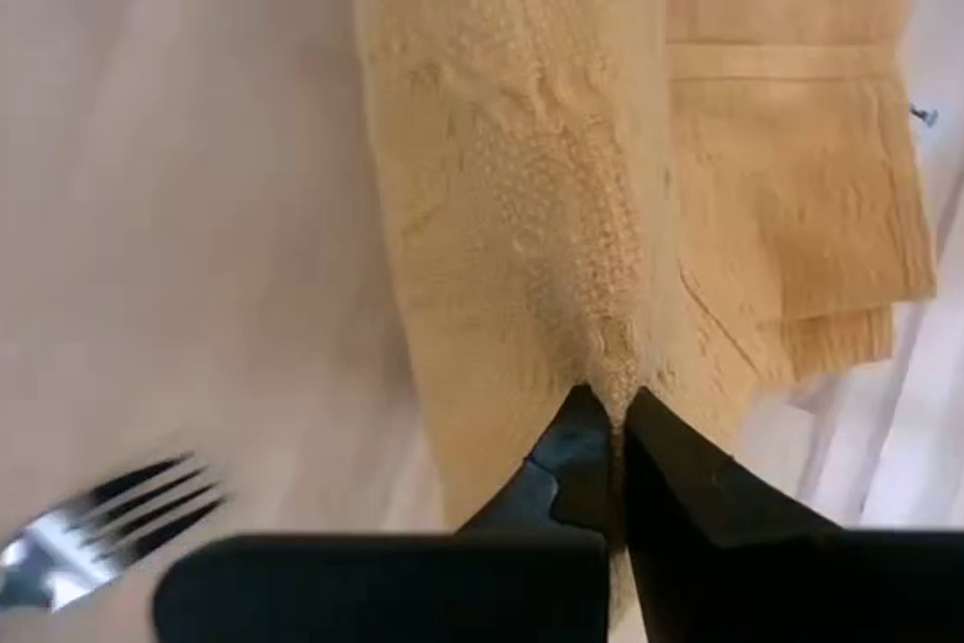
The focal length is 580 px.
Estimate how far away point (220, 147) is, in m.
0.181
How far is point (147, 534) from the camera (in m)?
0.185
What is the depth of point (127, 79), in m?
0.169
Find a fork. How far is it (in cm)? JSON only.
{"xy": [88, 520], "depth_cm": 17.8}
